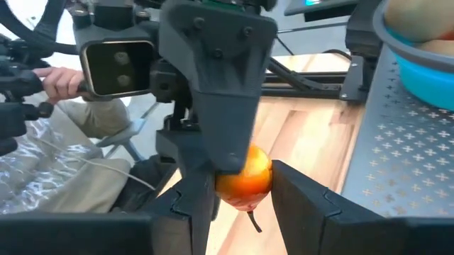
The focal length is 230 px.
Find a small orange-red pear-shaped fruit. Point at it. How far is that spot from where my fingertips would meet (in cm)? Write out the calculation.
Where the fingertips would meet: at (247, 167), depth ≈ 10.9 cm
Small orange-red pear-shaped fruit: at (243, 188), depth ≈ 9.6 cm
Ahead = object depth - fingertip depth = 9.6 - 10.9 = -1.3 cm
Right of the fingertips ≈ -0.3 cm
Down from the fingertips ≈ 0.7 cm
Distance = √(ahead² + right² + down²) = √((-1.3)² + (-0.3)² + 0.7²) = 1.5 cm
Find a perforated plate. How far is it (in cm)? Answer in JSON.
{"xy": [399, 181], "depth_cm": 19.6}
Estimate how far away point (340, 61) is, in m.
0.575
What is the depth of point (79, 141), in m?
0.816
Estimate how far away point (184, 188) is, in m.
0.073
